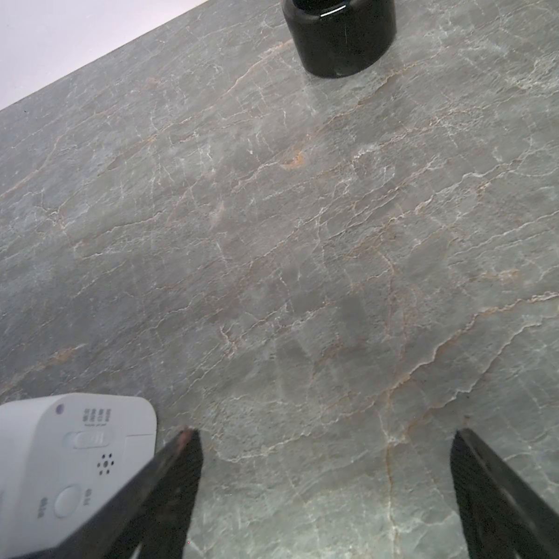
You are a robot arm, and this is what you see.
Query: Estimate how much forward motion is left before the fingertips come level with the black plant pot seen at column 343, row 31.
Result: ~23 centimeters
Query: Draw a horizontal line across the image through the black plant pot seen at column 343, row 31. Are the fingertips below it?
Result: yes
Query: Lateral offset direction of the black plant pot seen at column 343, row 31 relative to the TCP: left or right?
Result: right
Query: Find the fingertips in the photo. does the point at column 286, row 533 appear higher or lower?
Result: lower
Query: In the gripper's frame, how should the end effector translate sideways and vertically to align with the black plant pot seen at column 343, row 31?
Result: right 1 centimeter, up 13 centimeters
